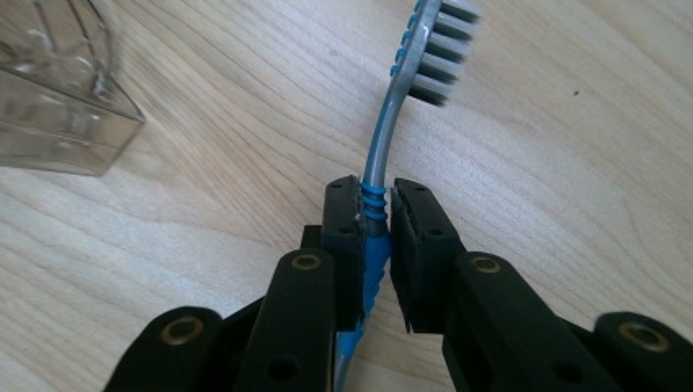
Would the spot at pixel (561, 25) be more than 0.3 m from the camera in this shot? Nope
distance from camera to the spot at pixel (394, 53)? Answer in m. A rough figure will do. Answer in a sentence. The range from the camera to the spot at pixel (394, 53) is 0.14 m.
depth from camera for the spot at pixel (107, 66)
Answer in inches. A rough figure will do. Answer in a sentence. The spot at pixel (107, 66) appears at a camera distance of 5 in.
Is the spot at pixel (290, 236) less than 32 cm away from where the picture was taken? Yep
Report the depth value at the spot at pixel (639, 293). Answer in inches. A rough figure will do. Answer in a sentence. The spot at pixel (639, 293) appears at a camera distance of 5 in.
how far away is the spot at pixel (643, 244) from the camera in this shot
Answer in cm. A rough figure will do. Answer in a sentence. The estimated depth of the spot at pixel (643, 244) from the camera is 14 cm.
